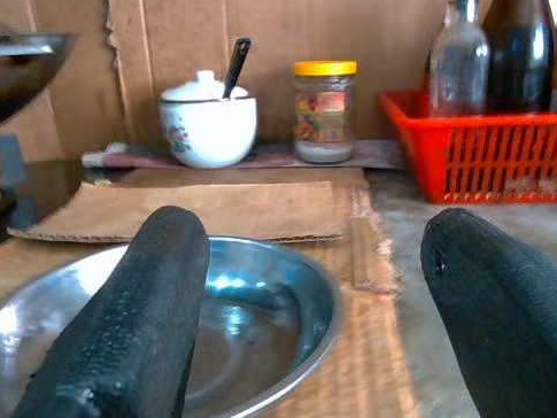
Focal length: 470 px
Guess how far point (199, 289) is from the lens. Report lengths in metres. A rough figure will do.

Around 0.09 m

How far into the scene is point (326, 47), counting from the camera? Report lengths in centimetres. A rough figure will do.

Around 58 cm

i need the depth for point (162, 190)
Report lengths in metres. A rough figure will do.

Around 0.44 m

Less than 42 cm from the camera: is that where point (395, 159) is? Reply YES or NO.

NO

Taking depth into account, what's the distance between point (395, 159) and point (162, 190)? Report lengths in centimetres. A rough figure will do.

Around 27 cm

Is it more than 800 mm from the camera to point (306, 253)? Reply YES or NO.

NO

